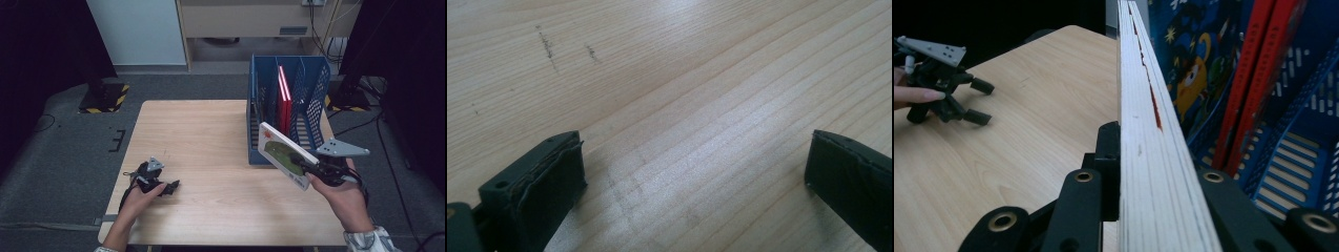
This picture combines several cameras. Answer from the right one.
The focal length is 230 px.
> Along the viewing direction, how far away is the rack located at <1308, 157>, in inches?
14.0 inches
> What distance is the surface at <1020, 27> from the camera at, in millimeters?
1447 millimeters
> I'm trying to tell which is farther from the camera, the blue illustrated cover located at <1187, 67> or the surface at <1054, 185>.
The surface at <1054, 185>
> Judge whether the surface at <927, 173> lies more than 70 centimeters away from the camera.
No
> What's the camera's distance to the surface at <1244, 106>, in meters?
0.243 meters
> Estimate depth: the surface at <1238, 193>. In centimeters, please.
6.7 centimeters
